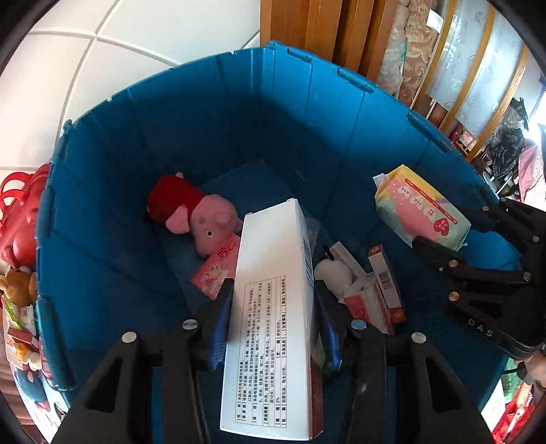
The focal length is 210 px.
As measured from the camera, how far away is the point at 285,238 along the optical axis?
12.4 centimetres

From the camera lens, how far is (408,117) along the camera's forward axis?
0.171 meters

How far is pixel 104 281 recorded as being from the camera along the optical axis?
15.0 centimetres

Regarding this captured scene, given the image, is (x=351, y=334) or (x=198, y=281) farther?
(x=198, y=281)

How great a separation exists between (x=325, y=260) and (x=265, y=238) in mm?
244

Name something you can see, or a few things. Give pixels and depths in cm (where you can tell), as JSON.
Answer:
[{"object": "brown teddy bear", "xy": [17, 283]}, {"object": "tall white cardboard box", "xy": [273, 328], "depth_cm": 8.8}, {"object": "red handbag", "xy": [17, 219]}, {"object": "deep blue plastic bin", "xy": [205, 113], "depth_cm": 32.5}]

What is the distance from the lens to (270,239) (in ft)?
0.425

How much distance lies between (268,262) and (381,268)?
24.0 centimetres

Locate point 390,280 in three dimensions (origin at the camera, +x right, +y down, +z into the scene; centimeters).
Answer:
(18.3, 7.9, 27.9)

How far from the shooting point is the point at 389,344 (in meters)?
0.066

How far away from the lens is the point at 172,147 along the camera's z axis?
0.340m

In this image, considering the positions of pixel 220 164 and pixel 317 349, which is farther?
pixel 220 164

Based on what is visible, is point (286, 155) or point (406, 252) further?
point (286, 155)

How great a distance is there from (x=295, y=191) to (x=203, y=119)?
0.779 feet

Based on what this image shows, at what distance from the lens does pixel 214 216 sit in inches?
13.35

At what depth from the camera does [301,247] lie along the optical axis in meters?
0.116

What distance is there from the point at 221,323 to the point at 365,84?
10.89 inches

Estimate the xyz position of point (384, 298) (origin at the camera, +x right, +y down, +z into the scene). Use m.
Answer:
(0.180, 0.111, 0.289)
